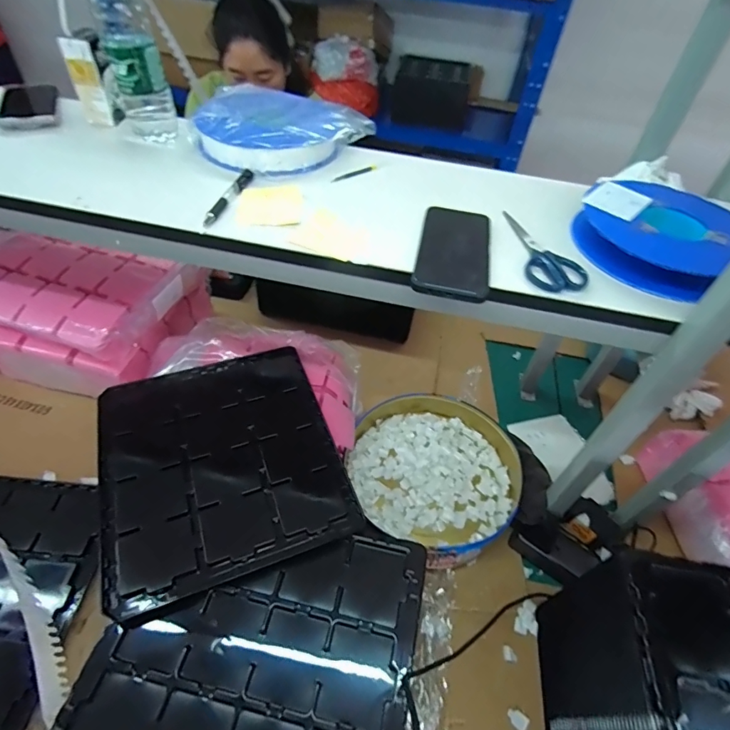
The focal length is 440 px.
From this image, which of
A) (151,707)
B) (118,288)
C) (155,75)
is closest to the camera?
(151,707)

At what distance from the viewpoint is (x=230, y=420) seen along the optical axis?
28.13 inches

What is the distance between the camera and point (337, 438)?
0.75 m

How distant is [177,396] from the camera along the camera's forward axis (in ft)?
2.39

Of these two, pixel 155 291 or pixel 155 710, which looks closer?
pixel 155 710

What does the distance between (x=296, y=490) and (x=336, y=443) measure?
0.385 ft

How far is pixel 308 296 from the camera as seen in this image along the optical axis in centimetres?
107.0

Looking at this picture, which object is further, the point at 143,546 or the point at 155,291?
the point at 155,291

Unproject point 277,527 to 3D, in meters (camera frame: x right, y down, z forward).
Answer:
(-0.123, 0.228, 0.616)

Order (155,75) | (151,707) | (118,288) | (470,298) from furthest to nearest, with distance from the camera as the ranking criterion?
(118,288), (155,75), (151,707), (470,298)

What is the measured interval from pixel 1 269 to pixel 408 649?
91.1cm

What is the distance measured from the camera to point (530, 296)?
470mm

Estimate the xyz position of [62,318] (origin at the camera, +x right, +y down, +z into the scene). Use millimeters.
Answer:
(-494, -76, 715)

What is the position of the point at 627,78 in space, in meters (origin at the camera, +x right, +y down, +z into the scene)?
(1.256, -1.372, 2.094)

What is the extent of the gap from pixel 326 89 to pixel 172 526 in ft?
6.15

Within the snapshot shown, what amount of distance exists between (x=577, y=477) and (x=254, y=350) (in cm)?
59.5

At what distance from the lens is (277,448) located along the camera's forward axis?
2.265 ft

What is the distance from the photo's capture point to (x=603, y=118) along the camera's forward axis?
2237 mm

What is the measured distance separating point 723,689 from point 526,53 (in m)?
2.47

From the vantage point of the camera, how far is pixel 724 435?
54.6 centimetres

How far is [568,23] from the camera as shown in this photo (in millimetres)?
2028

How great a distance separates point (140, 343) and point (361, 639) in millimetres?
628

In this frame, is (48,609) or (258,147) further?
(48,609)
